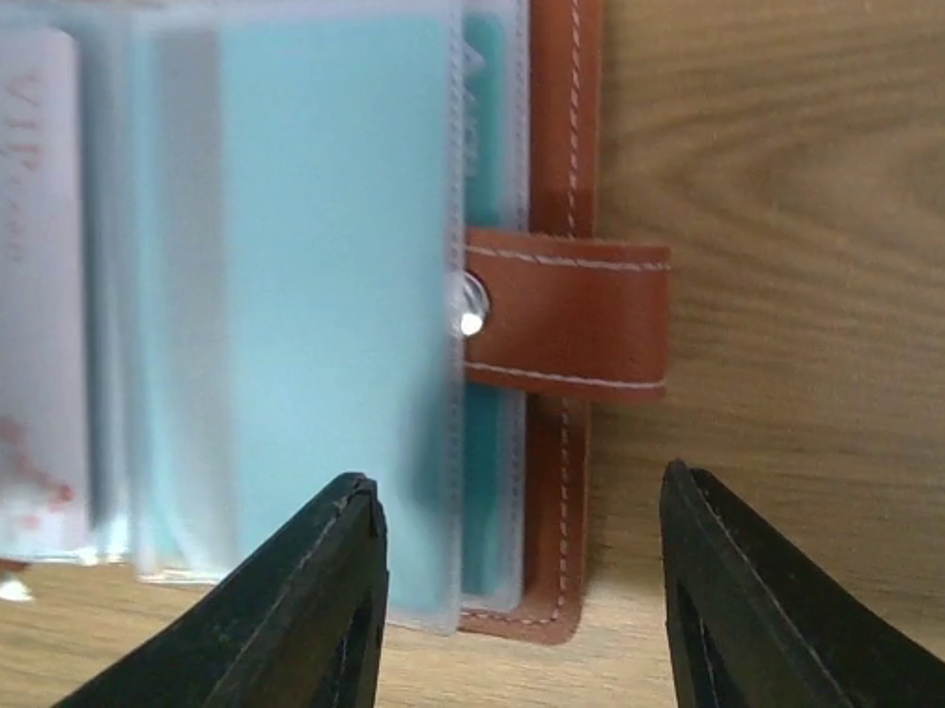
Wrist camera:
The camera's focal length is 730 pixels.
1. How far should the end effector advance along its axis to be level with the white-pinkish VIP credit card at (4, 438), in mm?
25 millimetres
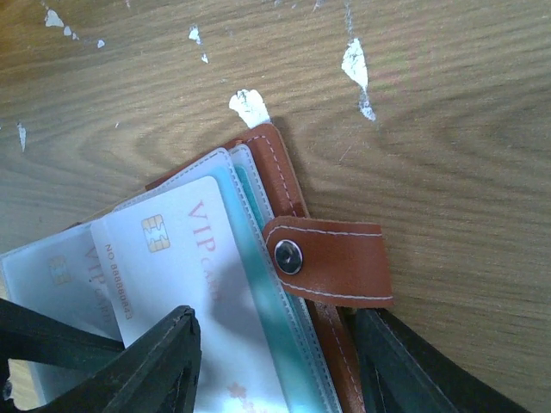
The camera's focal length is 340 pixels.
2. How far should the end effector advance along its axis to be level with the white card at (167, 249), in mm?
22 millimetres
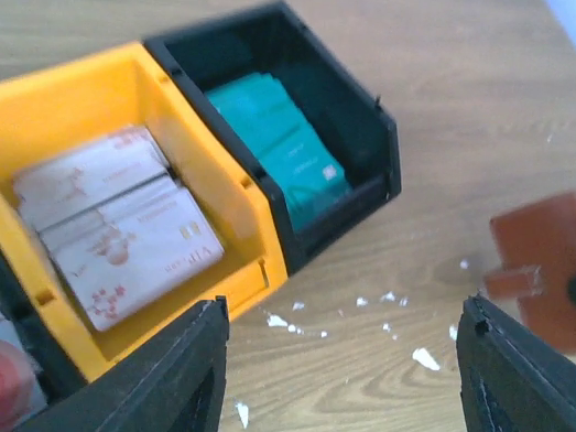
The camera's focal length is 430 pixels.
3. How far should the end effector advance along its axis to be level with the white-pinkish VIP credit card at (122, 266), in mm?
144 millimetres
